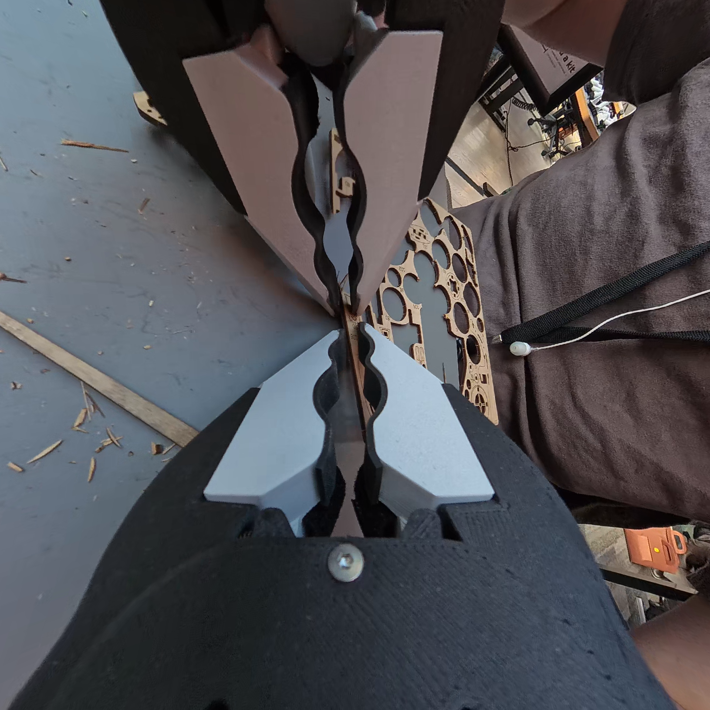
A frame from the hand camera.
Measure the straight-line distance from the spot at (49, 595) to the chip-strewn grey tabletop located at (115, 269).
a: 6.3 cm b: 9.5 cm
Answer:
b
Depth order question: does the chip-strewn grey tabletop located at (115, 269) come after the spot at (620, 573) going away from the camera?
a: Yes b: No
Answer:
b
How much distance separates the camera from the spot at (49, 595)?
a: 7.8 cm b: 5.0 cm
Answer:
a
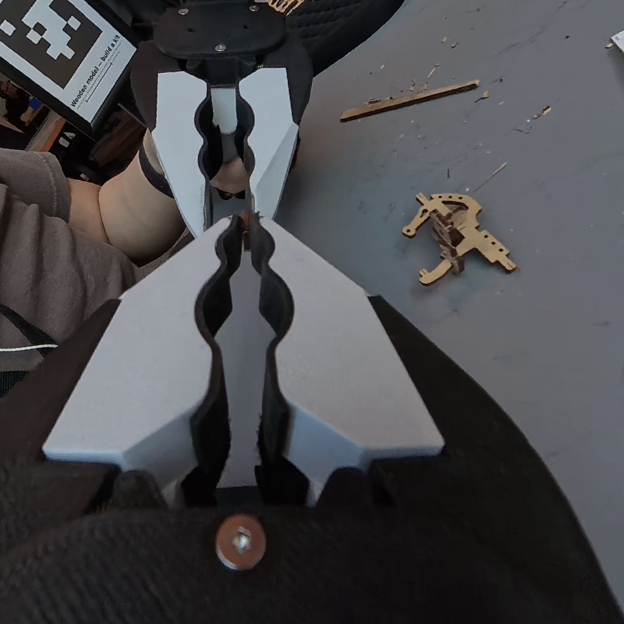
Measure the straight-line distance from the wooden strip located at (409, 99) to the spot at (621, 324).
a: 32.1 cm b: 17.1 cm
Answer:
b
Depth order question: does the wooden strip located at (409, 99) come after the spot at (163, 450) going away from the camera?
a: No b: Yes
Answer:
b
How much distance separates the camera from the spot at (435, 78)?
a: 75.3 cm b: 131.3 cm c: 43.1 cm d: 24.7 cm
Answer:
d
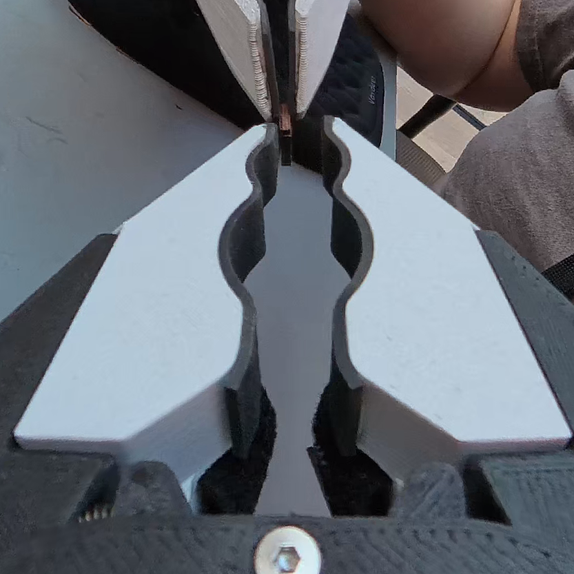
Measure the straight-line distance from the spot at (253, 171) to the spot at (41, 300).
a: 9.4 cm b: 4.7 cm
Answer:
b
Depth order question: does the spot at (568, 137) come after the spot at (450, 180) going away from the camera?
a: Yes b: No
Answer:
b
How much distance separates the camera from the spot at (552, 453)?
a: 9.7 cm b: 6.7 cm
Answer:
b
